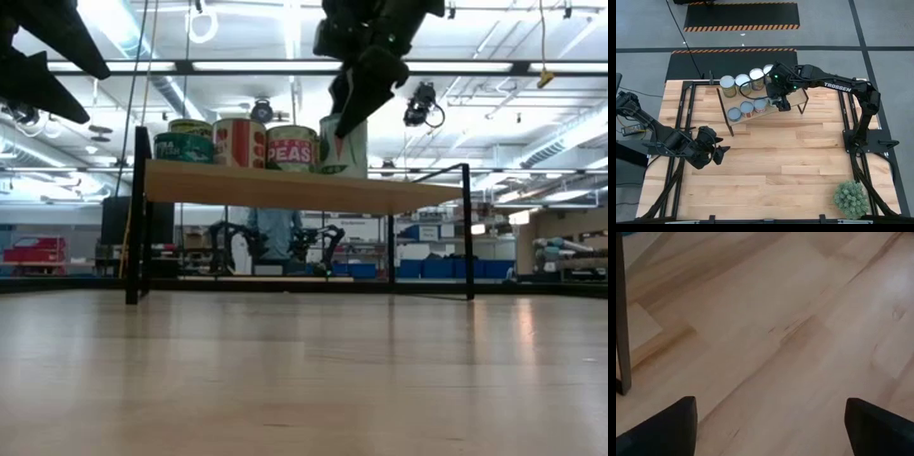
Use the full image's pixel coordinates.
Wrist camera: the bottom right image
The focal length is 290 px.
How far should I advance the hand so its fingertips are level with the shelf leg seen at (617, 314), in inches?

About 2.3 in.

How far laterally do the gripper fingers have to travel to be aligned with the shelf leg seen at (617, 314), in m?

Left by 0.081 m.

